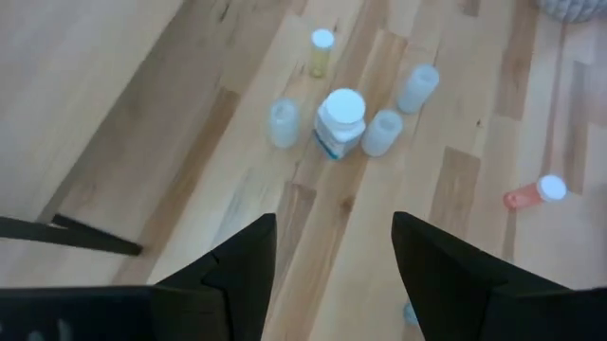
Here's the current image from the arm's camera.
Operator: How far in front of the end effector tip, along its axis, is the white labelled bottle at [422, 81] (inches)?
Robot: Approx. 10.4 in.
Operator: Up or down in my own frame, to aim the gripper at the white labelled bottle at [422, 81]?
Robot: It's up in the gripper's frame.
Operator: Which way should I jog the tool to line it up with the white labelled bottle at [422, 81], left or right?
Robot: Right.
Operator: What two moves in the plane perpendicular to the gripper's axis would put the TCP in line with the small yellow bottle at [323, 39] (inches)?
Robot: It's 0.3 in right and 3.2 in up.
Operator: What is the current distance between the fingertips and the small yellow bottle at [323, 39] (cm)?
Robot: Close to 29.7 cm.
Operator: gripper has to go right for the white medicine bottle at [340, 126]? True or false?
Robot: true
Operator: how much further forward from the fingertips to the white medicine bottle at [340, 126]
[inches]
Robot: Looks like 8.1 in.
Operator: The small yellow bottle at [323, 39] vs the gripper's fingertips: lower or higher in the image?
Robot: The small yellow bottle at [323, 39] is higher in the image.
